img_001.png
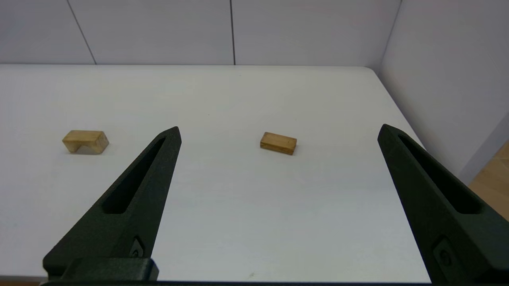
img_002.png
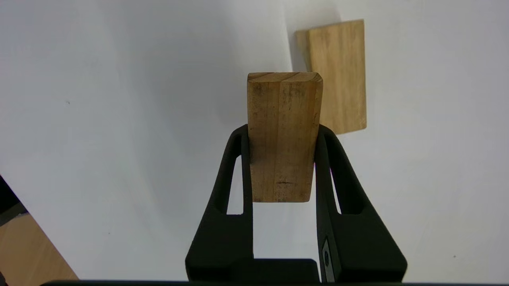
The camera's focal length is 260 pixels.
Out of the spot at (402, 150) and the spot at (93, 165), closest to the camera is the spot at (93, 165).
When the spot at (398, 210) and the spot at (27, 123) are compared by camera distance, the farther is the spot at (398, 210).
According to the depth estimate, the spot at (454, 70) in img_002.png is 20.7 centimeters from the camera.
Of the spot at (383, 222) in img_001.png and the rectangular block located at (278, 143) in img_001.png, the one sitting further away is the rectangular block located at (278, 143) in img_001.png.
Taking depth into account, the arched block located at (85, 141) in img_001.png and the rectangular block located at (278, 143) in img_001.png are 32.0 centimeters apart.
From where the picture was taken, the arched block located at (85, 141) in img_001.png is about 42.2 centimeters away.
